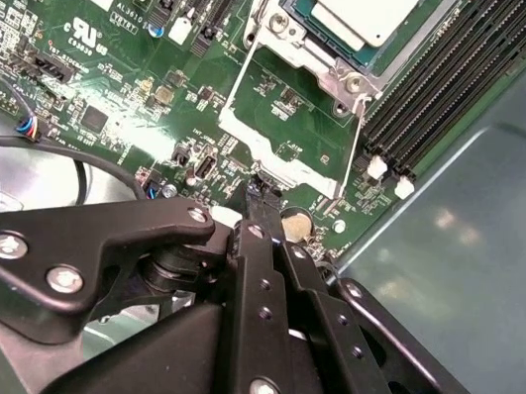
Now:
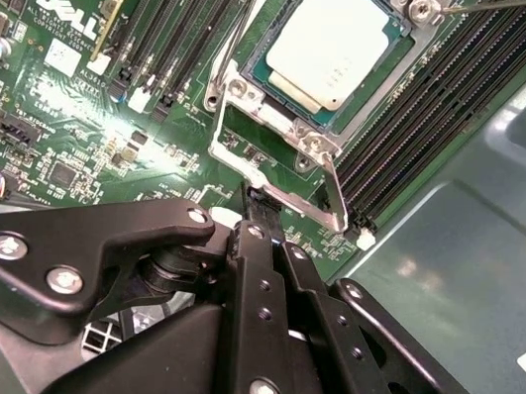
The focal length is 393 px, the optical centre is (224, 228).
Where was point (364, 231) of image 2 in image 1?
[402, 178]
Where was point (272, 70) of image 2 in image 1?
[316, 2]
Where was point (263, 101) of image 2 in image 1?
[305, 37]
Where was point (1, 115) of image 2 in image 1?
[34, 52]
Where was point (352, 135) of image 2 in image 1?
[392, 76]
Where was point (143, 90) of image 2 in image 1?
[184, 21]
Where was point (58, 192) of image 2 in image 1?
[89, 138]
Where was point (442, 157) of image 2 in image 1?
[483, 102]
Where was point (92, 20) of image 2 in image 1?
out of view
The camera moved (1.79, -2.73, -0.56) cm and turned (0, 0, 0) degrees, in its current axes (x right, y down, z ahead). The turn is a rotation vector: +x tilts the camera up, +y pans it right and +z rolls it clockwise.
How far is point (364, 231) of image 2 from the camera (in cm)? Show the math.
In image 1: (402, 178)
Lens distortion: small
Without the rotation = (402, 178) rotated by (0, 0, 0) degrees = (402, 178)
Shift in y = 178 − 231 = -53 px
Pixels from centre = 178 − 228 = -50 px
Depth = (focal length × move down − pixels from centre × move ahead) / shift = (393 × (-2.73) − (-50) × (-0.56)) / (-53) = (-1072.89 − 28) / (-53) = -1100.89 / (-53) = 20.8 cm
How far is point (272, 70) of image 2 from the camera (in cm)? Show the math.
In image 1: (316, 2)
Lens distortion: small
Without the rotation = (316, 2) rotated by (0, 0, 0) degrees = (316, 2)
Shift in y = 2 − 70 = -68 px
Pixels from centre = 2 − 228 = -226 px
Depth = (focal length × move down − pixels from centre × move ahead) / shift = (393 × (-2.73) − (-226) × (-0.56)) / (-68) = (-1072.89 − 126.56) / (-68) = -1199.45 / (-68) = 17.6 cm
